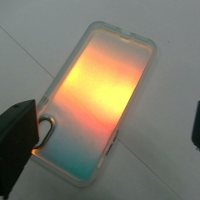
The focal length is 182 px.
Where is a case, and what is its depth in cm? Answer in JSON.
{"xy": [101, 93], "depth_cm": 17.3}
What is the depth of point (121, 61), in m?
0.18
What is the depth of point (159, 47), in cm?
18.4
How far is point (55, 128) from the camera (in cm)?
16.5
